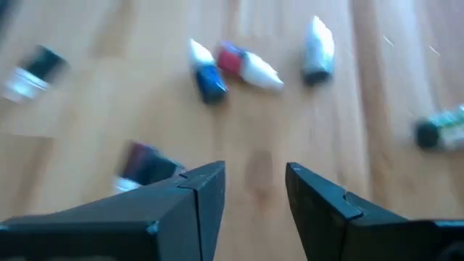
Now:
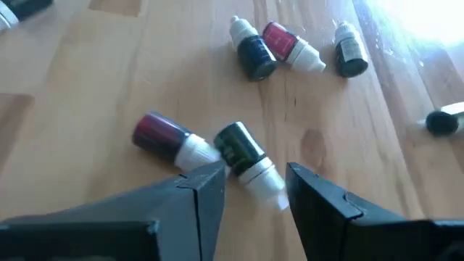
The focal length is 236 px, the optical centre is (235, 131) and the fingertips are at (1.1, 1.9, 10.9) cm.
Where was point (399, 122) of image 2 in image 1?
[375, 133]
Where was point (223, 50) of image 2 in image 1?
[188, 75]
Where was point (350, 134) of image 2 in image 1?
[306, 152]
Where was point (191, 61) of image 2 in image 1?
[159, 92]
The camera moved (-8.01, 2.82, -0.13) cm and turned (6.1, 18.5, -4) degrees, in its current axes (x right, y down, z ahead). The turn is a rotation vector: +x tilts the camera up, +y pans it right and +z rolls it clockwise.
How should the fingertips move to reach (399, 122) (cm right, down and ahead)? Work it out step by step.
Match in image 1: (375, 133)
Lens distortion: small
With the camera's turn undone = (375, 133) rotated by (-6.1, -18.5, 4) degrees = (285, 163)
Shift in x = 285 - 399 = -114 px
Pixels from centre = 285 - 235 = 50 px
Depth = (focal length * move right - pixels from centre * move ahead) / shift = (236 * (-8.01) - 50 * (-0.13)) / (-114) = (-1890.36 - (-6.5)) / (-114) = -1883.86 / (-114) = 16.5 cm
Right of the camera = (x - centre x) * depth / focal length = (399 - 235) * 16.5 / 236 = 11.5 cm
Down from the camera = (y - centre y) * depth / focal length = (122 - 131) * 16.5 / 236 = -0.6 cm
From the fingertips = (right, down, depth) - fingertips = (11.5, -0.6, 16.5) - (1.1, 1.9, 10.9) = (10.4, -2.5, 5.6) cm
If I closed now, would that point be between the fingertips? no
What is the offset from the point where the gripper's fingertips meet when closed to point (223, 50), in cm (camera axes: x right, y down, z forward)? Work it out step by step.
Match in image 1: (188, 75)
Lens distortion: small
With the camera's turn undone = (188, 75) rotated by (-6.1, -18.5, 4) degrees = (106, 90)
Shift in x = 106 - 223 = -117 px
Pixels from centre = 106 - 235 = -129 px
Depth = (focal length * move right - pixels from centre * move ahead) / shift = (236 * (-8.01) - (-129) * (-0.13)) / (-117) = (-1890.36 - 16.77) / (-117) = -1907.13 / (-117) = 16.3 cm
Right of the camera = (x - centre x) * depth / focal length = (223 - 235) * 16.3 / 236 = -0.8 cm
Down from the camera = (y - centre y) * depth / focal length = (50 - 131) * 16.3 / 236 = -5.6 cm
From the fingertips = (right, down, depth) - fingertips = (-0.8, -5.6, 16.3) - (1.1, 1.9, 10.9) = (-1.9, -7.5, 5.4) cm
If I closed now, would that point be between the fingertips? no
